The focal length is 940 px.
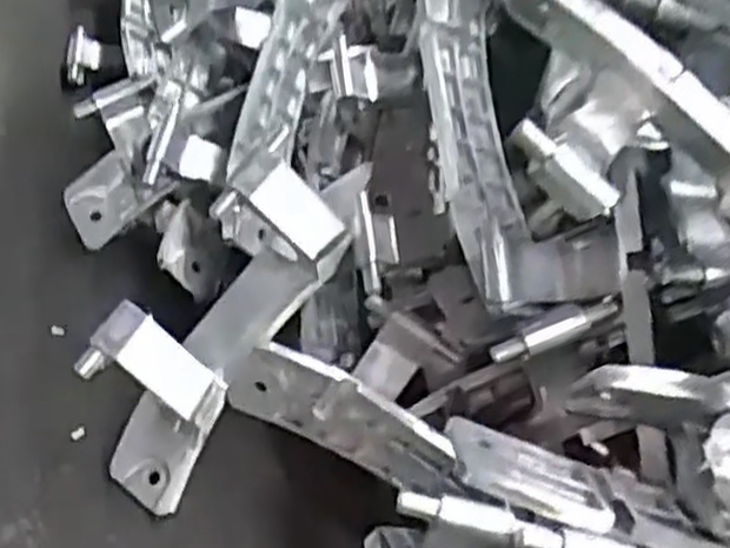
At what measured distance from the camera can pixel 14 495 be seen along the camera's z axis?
32.7 cm

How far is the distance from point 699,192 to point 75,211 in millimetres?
236

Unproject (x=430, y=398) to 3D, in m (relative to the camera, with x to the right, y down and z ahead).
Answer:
(0.022, 0.045, 0.339)

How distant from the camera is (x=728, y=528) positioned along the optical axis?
23.2 cm

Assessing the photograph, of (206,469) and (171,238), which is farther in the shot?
(171,238)

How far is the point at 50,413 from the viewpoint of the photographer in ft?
1.150

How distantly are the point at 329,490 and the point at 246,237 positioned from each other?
10.2 centimetres

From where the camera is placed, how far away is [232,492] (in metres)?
0.330

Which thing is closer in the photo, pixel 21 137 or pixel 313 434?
pixel 313 434

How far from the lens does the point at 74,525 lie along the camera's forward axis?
1.045 feet

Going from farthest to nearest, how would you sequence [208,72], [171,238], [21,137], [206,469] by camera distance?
[21,137]
[208,72]
[171,238]
[206,469]

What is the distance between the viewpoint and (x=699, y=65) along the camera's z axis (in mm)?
345

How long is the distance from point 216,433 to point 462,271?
0.106 m

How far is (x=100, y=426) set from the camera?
1.125 ft

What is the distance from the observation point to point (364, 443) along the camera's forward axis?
0.324 m

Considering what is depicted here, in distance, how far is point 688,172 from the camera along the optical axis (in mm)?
315

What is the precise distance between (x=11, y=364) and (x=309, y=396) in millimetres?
128

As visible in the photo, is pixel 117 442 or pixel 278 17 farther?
pixel 278 17

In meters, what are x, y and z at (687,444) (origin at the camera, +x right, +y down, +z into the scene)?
(0.088, 0.048, 0.277)

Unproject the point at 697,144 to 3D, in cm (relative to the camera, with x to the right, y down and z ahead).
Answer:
(9.4, -3.7, 29.0)

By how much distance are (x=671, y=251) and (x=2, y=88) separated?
0.396 m

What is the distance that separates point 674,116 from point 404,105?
0.127m

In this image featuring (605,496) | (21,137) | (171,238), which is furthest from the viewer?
(21,137)
